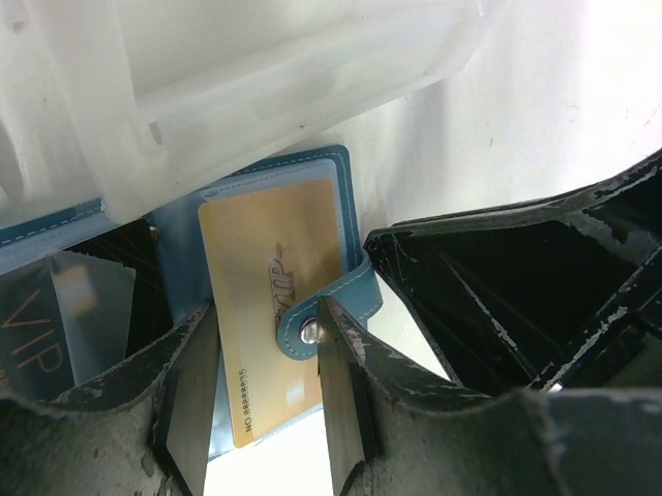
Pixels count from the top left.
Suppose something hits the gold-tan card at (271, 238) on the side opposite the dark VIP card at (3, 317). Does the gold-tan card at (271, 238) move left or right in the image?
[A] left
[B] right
A
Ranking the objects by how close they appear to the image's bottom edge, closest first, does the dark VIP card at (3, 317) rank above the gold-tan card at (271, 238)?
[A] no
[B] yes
B
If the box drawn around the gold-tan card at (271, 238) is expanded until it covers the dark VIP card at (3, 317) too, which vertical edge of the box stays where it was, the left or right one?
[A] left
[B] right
B
